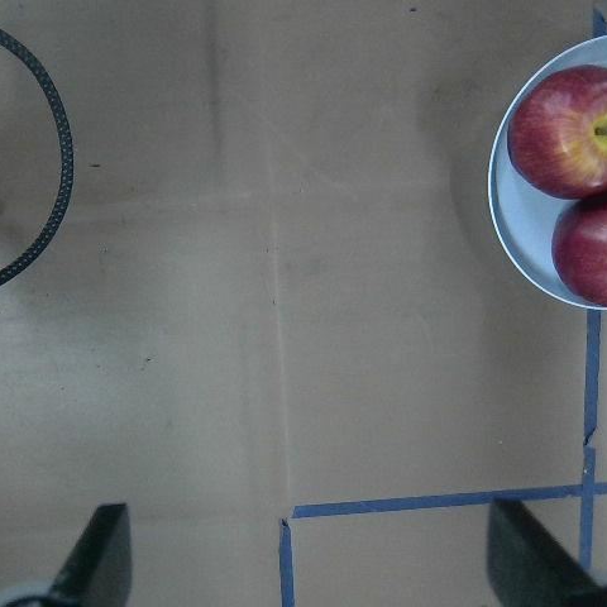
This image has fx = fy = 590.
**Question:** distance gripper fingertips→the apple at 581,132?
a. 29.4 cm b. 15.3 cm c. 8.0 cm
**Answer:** a

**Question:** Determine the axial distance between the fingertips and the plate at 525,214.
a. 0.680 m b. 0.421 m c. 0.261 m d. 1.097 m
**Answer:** c

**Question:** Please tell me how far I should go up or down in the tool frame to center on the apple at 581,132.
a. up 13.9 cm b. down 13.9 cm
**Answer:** a

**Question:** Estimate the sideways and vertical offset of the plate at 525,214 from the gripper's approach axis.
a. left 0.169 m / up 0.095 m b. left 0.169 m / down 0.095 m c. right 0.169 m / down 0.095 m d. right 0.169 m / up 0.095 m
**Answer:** d

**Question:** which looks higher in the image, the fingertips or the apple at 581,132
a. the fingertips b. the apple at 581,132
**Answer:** b

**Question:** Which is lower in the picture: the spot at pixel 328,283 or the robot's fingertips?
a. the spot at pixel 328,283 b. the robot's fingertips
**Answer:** b

